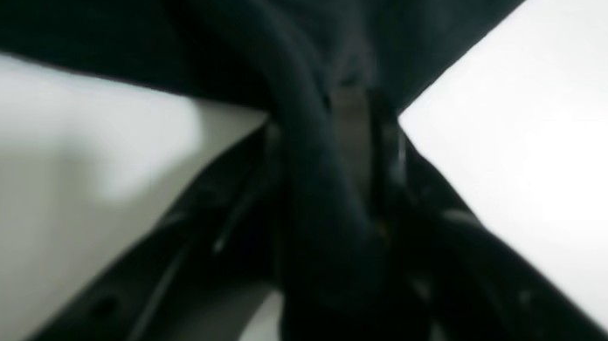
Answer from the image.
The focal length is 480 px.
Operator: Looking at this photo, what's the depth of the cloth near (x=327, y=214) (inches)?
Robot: Around 3.5 in.
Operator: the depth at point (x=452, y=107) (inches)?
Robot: The depth is 4.7 in.
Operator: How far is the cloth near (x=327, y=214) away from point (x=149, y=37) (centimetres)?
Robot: Close to 5.9 cm.
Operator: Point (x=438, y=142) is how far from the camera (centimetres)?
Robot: Around 11.9 cm.
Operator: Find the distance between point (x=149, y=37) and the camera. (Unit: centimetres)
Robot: Close to 10.9 cm.
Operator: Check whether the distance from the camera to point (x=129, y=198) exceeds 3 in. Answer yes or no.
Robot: yes
